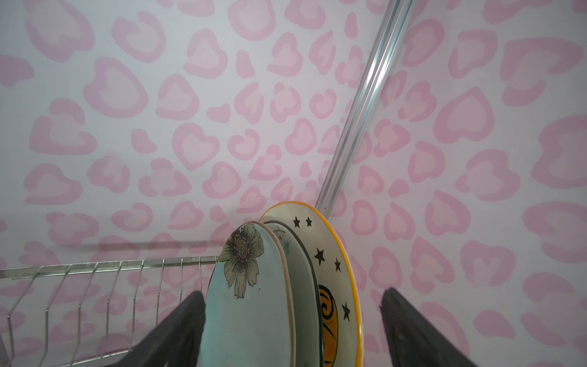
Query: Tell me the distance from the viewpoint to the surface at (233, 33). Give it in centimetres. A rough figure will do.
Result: Around 31 centimetres
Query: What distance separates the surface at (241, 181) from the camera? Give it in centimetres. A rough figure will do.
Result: Around 41 centimetres
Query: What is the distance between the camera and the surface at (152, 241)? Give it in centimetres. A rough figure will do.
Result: Around 39 centimetres
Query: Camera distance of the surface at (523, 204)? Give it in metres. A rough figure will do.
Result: Around 0.24 metres
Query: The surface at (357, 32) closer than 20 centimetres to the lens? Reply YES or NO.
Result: NO
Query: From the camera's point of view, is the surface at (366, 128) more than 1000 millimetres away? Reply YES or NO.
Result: NO
